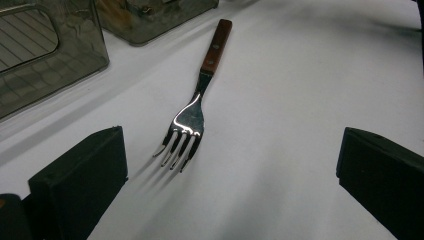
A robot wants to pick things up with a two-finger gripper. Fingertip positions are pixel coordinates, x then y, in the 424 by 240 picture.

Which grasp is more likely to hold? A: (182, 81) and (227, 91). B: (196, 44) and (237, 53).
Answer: B

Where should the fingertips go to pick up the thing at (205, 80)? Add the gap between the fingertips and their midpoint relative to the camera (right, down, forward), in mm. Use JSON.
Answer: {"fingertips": [[198, 49], [232, 58]], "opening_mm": 36, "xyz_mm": [3, -67, 222]}

